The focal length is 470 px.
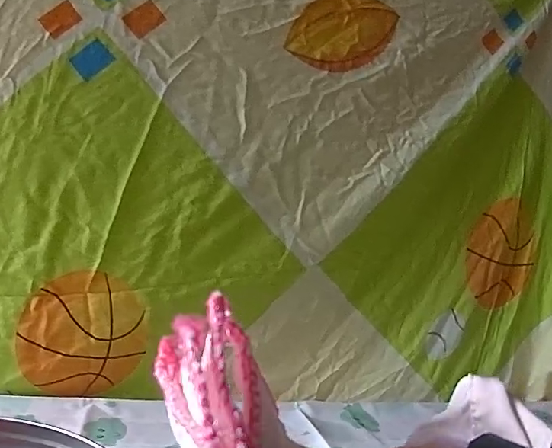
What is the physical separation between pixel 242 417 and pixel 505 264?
61.9 cm

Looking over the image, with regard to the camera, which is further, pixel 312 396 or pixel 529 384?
pixel 529 384

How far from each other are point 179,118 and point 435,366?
44.9cm

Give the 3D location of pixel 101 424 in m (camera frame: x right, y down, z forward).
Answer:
(-0.177, 0.195, 0.414)

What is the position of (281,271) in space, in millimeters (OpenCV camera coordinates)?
(6, 53, 515)

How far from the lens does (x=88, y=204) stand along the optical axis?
446 mm

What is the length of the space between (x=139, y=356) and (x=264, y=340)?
144 mm

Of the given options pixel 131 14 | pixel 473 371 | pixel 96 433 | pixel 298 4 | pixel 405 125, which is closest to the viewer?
pixel 96 433

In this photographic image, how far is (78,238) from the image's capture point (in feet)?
1.456

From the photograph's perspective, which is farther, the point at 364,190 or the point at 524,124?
the point at 524,124

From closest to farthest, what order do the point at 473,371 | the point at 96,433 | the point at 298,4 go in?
the point at 96,433 → the point at 298,4 → the point at 473,371

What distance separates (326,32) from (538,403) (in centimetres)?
61.2

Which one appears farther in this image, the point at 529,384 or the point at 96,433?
the point at 529,384

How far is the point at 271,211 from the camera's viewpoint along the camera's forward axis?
19.89 inches

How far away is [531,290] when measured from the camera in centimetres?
62.8

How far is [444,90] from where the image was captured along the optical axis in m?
0.575

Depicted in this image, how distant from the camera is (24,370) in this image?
0.434 metres

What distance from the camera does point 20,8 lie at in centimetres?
42.4

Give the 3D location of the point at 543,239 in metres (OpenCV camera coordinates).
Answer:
(0.407, -0.002, 0.631)

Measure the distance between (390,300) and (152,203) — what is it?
314mm

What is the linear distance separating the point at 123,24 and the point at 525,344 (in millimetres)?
687

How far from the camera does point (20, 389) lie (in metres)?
0.435

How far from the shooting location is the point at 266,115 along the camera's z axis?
1.651 feet
